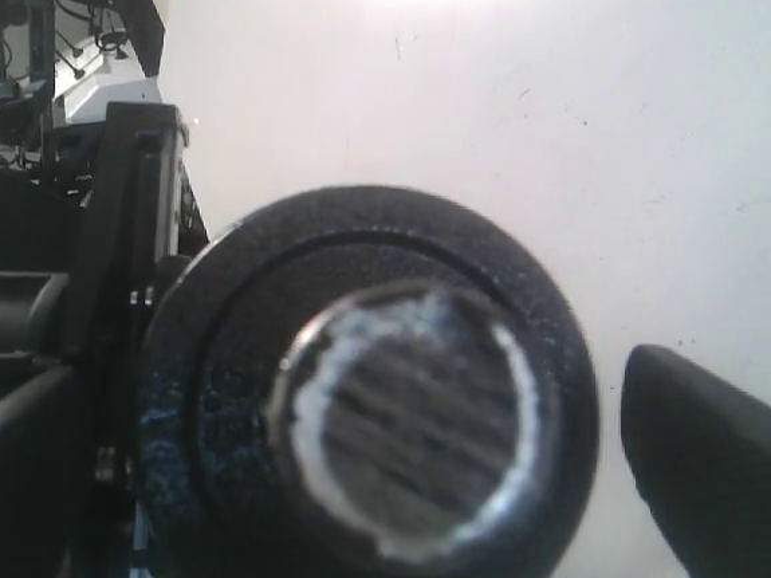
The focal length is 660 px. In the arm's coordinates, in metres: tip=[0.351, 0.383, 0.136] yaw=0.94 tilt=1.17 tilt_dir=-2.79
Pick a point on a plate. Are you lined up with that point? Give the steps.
Plate: at (208, 411)
Spot straight below the gripper: (744, 428)
Error right in the image ≈ 0.014 m (as if seen from straight overhead; perspective puts the point's pixel left of the landing spot)
Error up in the image ≈ 0.005 m
Image right, in the arm's axes = (cos(yaw), sin(yaw)) = (cos(0.94), sin(0.94)) = (0.590, 0.808)
Image up, in the arm's axes = (-sin(yaw), cos(yaw)) = (-0.808, 0.590)
Move = error right × image right + error up × image up = 0.014 × (0.590, 0.808) + 0.005 × (-0.808, 0.590) = (0.004, 0.014) m
Target = tip + move = (0.351, 0.383) + (0.004, 0.014) = (0.355, 0.397) m
Length of the move = √(0.004² + 0.014²) = 0.015 m
Lined up (within 0.02 m)? 0.015 < 0.02, so yes
